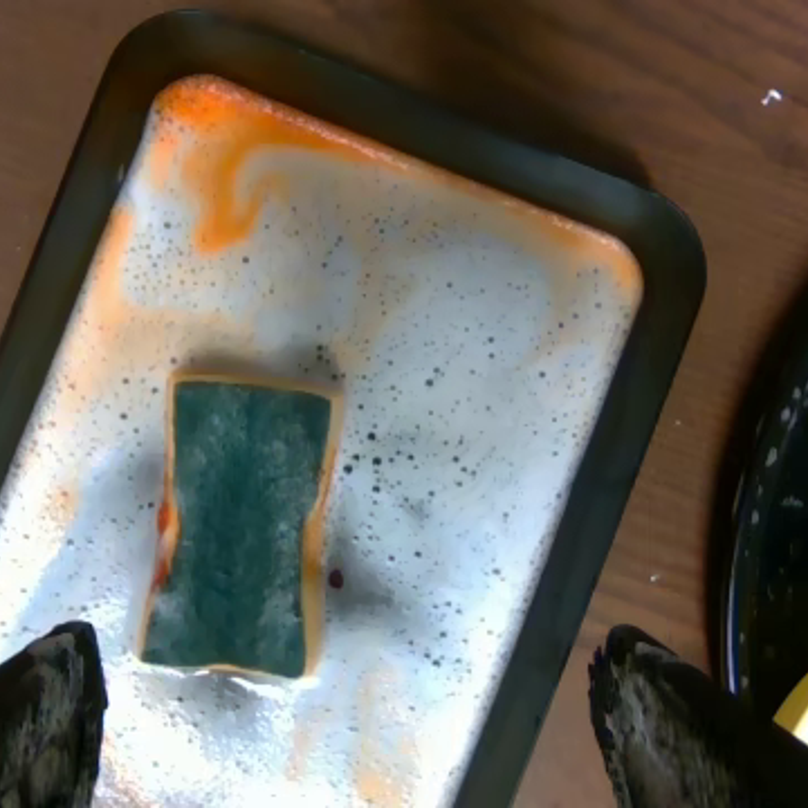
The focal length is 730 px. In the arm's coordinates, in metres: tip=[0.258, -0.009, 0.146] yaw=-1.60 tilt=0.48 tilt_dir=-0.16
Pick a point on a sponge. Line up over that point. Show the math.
Sponge: at (243, 521)
Spot straight below the gripper: (315, 523)
Offset right in the image ≈ -0.021 m
Offset up in the image ≈ 0.000 m
Image right, in the arm's axes = (cos(yaw), sin(yaw)) = (cos(-1.60), sin(-1.60)) = (-0.029, -1.000)
Image up, in the arm's axes = (-sin(yaw), cos(yaw)) = (1.000, -0.029)
Move = offset right * image right + offset up * image up = -0.021 * (-0.029, -1.000) + 0.000 * (1.000, -0.029) = (0.001, 0.021) m
Goal = tip + move = (0.258, -0.009) + (0.001, 0.021) = (0.259, 0.012) m
Length of the move = sqrt(0.001^2 + 0.021^2) = 0.021 m
Already lined up (within 0.02 m)? 0.021 >= 0.02, so no
